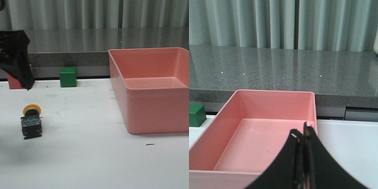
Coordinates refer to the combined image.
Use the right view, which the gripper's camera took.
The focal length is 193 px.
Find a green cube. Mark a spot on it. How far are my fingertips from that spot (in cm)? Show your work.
Where the fingertips would meet: at (303, 143), depth: about 11.7 cm
Green cube: at (193, 115), depth: about 57.0 cm
Forward = object depth - fingertip depth = 57.0 - 11.7 = 45.3 cm
Right of the fingertips: about -30.9 cm
Down from the fingertips: about 4.2 cm
Straight-line distance = sqrt(forward^2 + right^2 + down^2) = sqrt(45.3^2 + (-30.9)^2 + 4.2^2) = 55.0 cm
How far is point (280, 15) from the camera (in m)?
1.161
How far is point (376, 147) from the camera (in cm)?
52.6
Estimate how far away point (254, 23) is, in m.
1.198
